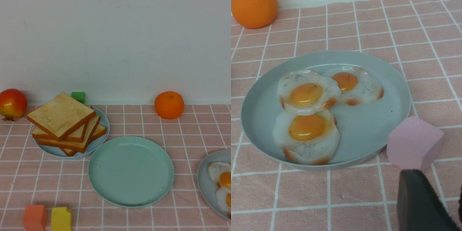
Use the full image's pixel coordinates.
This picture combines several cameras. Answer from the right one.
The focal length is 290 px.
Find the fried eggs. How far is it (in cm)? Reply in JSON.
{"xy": [306, 96], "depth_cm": 32.6}
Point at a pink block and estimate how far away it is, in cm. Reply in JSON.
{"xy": [413, 142], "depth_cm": 24.4}
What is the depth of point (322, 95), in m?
0.326
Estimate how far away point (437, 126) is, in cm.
29.9
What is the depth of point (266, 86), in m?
0.372
